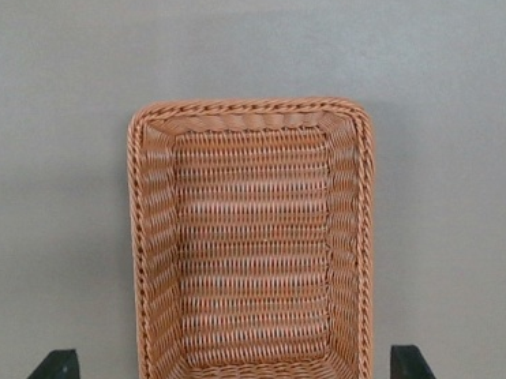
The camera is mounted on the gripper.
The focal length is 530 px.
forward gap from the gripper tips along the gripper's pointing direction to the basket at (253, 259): 41.7 cm
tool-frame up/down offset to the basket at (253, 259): down: 9.5 cm
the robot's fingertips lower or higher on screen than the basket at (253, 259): lower
